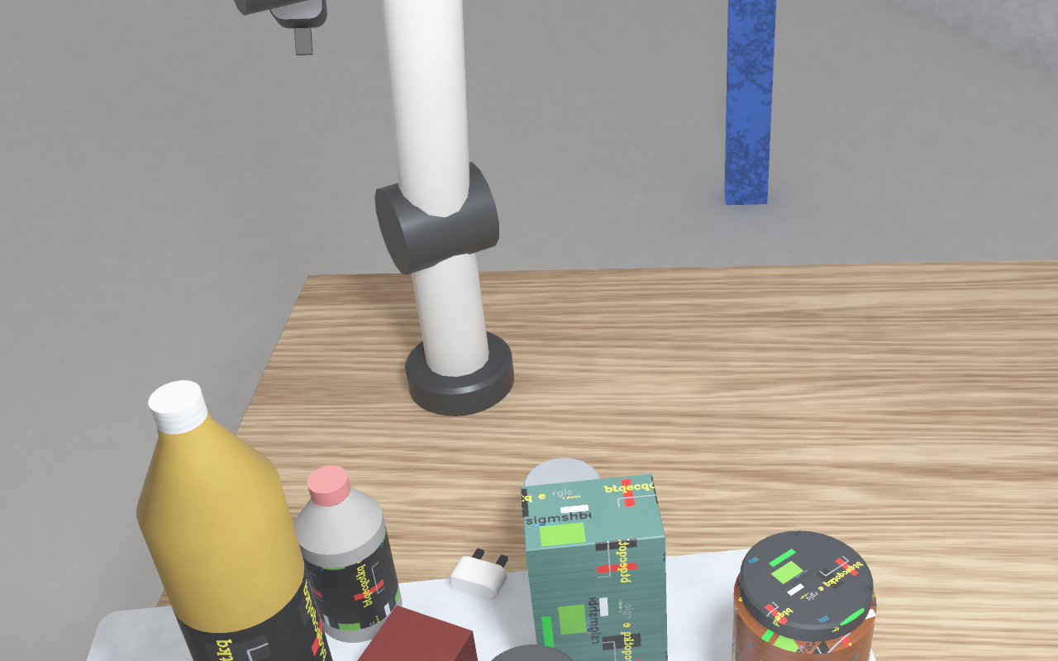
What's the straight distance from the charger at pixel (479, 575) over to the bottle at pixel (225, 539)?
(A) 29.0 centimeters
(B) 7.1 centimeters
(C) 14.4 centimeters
(A) 29.0 centimeters
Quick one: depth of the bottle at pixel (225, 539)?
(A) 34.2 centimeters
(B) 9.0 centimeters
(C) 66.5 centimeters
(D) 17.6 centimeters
(C) 66.5 centimeters
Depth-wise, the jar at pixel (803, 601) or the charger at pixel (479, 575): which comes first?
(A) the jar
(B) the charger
(A) the jar
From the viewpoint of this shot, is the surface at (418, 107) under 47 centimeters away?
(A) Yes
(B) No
(B) No
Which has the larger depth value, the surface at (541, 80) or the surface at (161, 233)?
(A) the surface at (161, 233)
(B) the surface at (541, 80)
(B) the surface at (541, 80)
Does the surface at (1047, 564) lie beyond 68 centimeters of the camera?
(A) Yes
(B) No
(A) Yes
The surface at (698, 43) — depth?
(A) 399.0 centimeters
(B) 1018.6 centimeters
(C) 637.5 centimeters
(A) 399.0 centimeters
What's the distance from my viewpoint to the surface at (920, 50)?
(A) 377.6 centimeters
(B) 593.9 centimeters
(A) 377.6 centimeters
